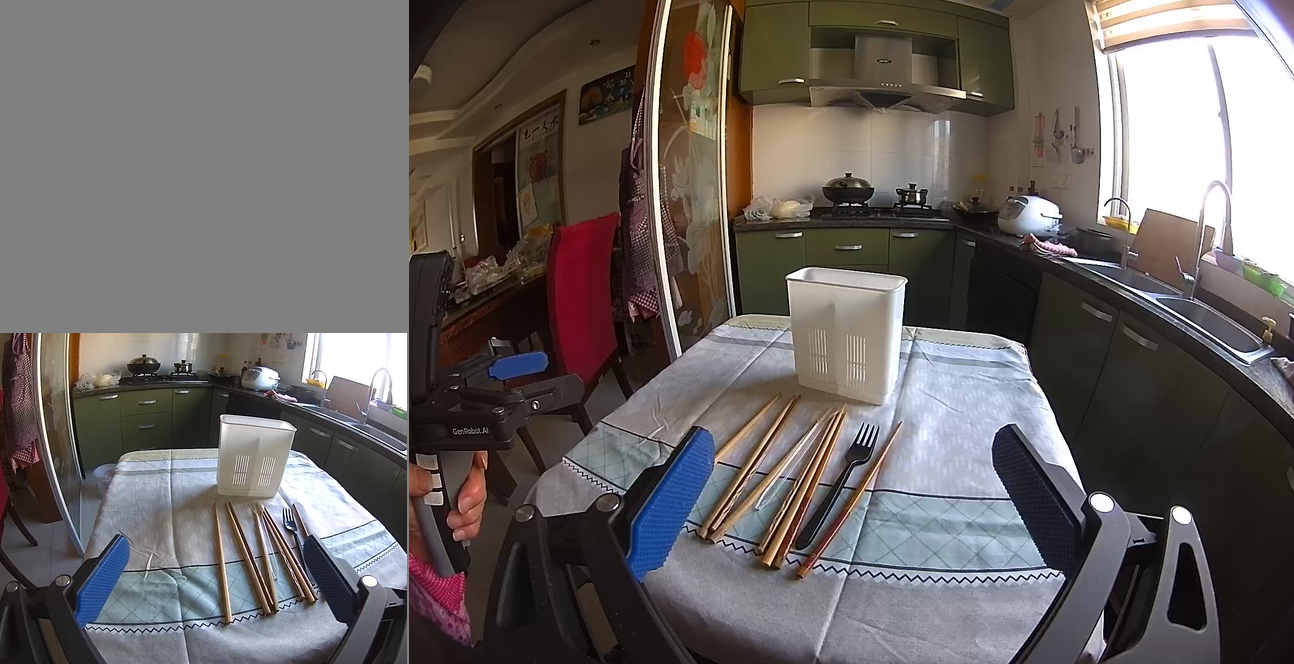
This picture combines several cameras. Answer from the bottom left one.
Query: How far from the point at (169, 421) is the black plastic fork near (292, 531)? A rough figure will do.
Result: 67 inches.
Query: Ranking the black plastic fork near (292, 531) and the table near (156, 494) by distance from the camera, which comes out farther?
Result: The table.
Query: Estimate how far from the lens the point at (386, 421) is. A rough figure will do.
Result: 37 inches.
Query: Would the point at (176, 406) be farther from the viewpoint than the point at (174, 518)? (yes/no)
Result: Yes.
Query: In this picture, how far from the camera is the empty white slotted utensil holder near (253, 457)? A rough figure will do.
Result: 15 inches.
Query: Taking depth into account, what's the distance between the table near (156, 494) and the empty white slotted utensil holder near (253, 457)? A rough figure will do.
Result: 8 inches.
